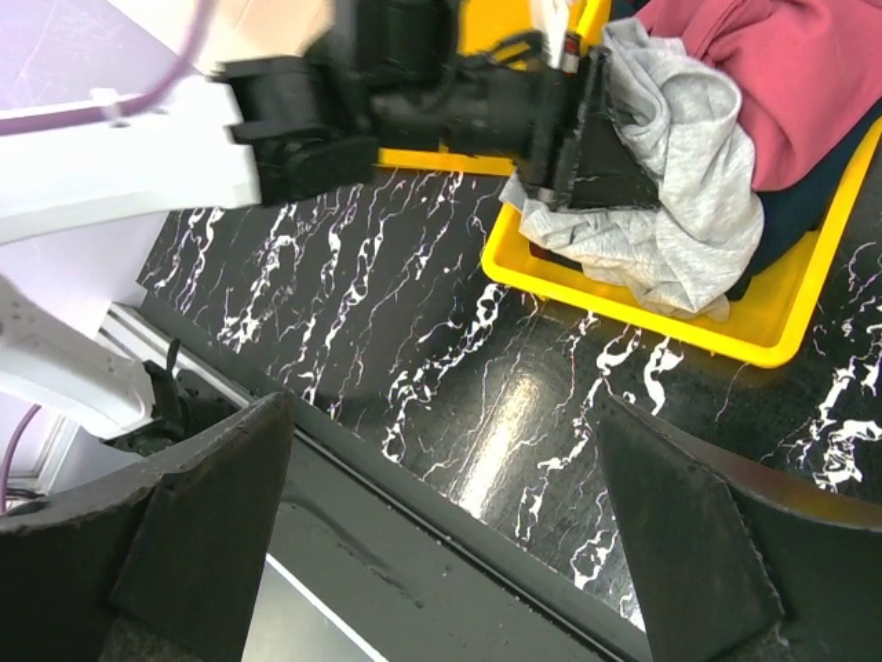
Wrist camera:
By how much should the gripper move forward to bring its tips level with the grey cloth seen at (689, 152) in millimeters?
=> 223
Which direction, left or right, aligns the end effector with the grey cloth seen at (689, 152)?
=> right
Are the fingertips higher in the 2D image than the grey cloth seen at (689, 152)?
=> no
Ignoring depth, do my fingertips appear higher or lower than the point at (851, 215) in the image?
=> lower
